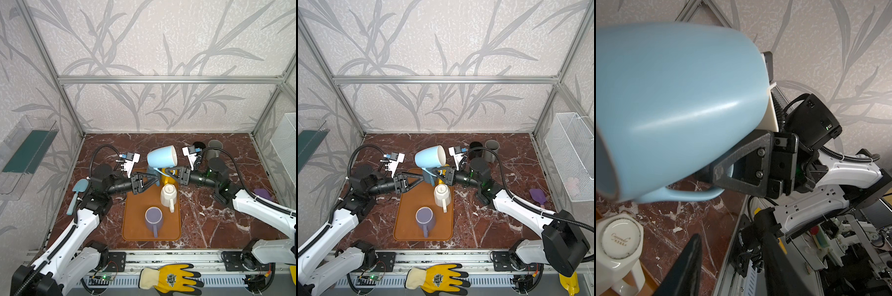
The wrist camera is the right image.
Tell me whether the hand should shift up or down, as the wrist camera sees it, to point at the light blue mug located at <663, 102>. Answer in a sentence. In this camera frame, the fingers aim at the light blue mug located at <663, 102> once they move up.
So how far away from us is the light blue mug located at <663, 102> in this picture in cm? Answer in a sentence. Along the camera's viewing axis, the light blue mug located at <663, 102> is 5.7 centimetres out.
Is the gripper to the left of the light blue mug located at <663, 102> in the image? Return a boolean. false
